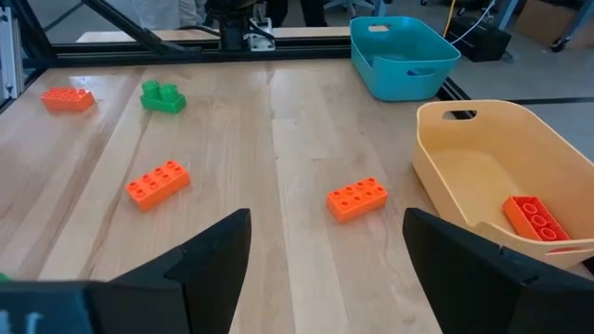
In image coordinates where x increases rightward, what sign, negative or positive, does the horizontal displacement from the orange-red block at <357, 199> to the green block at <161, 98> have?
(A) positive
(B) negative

B

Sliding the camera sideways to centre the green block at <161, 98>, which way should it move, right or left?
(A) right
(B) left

B

